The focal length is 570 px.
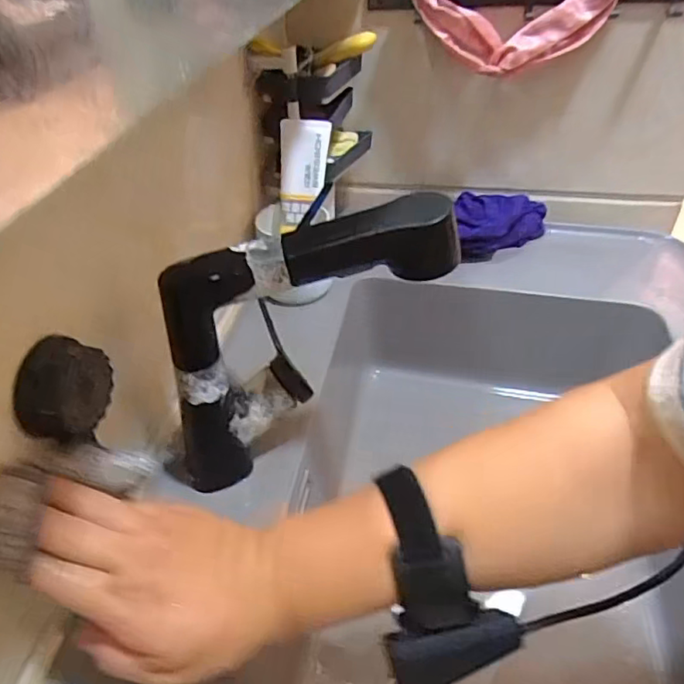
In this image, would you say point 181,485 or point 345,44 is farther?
point 345,44

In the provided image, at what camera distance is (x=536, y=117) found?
26.99 inches

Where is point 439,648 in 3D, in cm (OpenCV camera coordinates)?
(4.9, 15.9, 31.0)

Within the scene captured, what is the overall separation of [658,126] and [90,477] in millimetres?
715

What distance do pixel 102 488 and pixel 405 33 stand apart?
1.899ft

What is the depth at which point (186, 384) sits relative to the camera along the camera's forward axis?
38.7 cm

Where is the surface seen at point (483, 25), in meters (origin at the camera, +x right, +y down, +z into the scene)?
(0.153, -0.346, 0.616)

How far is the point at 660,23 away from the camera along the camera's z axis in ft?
1.992

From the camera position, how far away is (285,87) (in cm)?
57.5

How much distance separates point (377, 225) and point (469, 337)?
0.383m

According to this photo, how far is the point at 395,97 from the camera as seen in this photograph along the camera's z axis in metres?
0.691

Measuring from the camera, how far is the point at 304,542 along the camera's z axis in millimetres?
311

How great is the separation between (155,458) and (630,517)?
344 millimetres

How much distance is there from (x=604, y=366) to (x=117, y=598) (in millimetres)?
587

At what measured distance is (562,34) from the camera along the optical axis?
23.53 inches

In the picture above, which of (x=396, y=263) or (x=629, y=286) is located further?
(x=629, y=286)

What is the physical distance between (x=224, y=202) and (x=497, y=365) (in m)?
0.379

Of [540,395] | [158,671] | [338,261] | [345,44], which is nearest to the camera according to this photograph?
[158,671]

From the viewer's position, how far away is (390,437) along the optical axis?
758 mm

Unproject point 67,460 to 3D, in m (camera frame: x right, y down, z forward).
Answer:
(-0.152, 0.065, 0.304)

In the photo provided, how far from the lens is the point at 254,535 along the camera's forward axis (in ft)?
1.049

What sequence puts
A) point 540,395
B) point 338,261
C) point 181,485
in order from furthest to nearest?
point 540,395
point 181,485
point 338,261

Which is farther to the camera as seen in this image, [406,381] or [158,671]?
[406,381]
